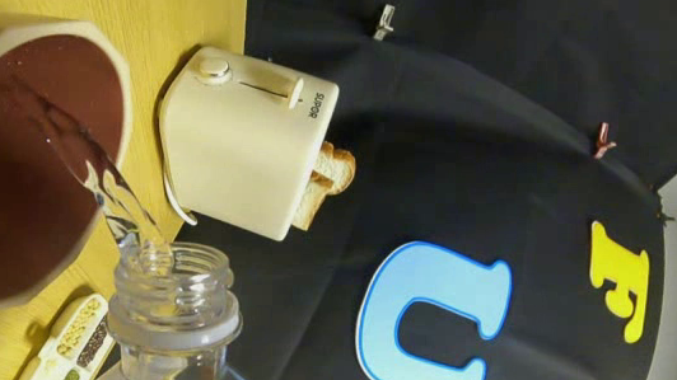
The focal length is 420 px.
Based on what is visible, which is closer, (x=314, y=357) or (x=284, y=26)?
(x=314, y=357)

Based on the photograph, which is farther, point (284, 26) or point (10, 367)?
point (284, 26)

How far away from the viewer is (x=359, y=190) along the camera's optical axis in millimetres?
759

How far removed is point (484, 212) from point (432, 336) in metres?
0.310

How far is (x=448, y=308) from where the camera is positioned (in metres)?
0.691

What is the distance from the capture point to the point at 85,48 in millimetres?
82

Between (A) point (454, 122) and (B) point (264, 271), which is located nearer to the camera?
(B) point (264, 271)

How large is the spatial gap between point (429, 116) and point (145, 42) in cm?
76.1

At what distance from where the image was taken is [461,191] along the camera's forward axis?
83.6cm

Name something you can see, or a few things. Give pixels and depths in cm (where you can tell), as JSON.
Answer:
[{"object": "thin clear stream", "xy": [101, 182]}, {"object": "cream toaster", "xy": [247, 137], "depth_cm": 35.2}]

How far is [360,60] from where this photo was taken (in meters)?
0.945

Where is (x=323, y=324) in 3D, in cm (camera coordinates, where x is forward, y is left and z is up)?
(60.9, 1.3, -23.2)

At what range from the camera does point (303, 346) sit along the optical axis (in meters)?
0.582

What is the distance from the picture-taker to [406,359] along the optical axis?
0.622 m

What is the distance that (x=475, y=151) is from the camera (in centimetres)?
91.4

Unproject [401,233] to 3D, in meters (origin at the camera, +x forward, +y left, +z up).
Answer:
(0.737, -0.115, -0.083)

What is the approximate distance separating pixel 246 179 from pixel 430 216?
0.466 metres

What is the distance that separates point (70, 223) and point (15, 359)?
10.62 inches
